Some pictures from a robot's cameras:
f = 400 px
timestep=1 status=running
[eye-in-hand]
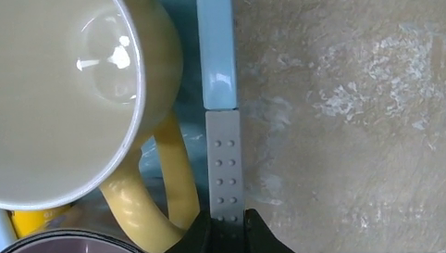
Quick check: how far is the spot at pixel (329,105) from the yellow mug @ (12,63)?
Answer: 14.4 cm.
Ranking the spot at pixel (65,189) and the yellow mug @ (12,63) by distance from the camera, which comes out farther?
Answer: The yellow mug @ (12,63).
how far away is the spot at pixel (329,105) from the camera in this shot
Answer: 20.5 cm.
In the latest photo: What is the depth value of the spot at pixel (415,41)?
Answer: 19.4 cm.
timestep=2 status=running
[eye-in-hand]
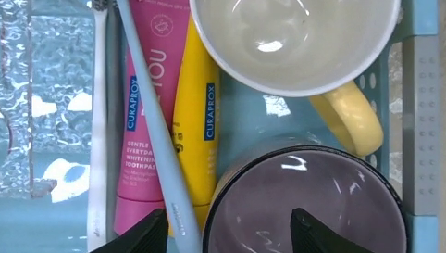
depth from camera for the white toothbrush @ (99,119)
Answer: 25.3 cm.
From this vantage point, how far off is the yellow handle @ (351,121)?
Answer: 16.4 cm.
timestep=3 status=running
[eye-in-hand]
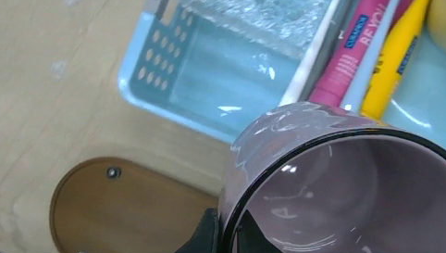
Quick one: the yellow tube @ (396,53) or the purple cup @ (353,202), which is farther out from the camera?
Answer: The yellow tube.
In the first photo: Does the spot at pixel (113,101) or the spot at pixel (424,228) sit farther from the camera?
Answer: The spot at pixel (424,228).
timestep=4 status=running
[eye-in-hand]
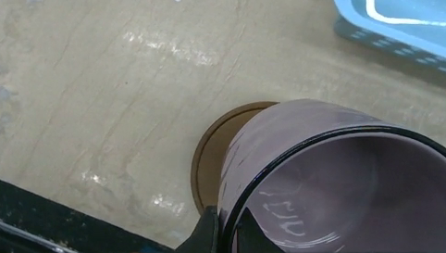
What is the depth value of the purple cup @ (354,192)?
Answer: 18.5 cm.
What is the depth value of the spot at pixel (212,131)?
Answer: 26.1 cm.
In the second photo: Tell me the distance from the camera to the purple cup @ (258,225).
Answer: 18.6 cm.
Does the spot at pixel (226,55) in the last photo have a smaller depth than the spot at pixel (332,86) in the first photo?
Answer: No.
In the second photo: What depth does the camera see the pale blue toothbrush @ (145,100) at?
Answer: 22.3 cm.
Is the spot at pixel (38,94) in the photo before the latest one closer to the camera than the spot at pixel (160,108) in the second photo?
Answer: No.
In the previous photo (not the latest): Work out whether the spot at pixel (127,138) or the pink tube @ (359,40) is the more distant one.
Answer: The spot at pixel (127,138).
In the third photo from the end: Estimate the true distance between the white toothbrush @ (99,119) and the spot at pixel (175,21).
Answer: 7.7 cm.
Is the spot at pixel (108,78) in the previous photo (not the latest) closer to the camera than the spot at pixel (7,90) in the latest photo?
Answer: No.
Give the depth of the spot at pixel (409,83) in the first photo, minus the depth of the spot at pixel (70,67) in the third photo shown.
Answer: -18.6 cm.
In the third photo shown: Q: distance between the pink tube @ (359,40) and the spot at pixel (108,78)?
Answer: 22.5 cm.
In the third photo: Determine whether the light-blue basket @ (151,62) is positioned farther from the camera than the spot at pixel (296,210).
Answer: Yes.
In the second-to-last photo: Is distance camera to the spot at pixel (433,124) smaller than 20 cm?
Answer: No.
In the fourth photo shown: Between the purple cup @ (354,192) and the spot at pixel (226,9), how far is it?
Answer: 16.0 cm.
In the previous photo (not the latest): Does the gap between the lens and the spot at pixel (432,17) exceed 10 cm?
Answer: Yes.
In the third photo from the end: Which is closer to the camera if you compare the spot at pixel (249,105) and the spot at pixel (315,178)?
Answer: The spot at pixel (315,178).
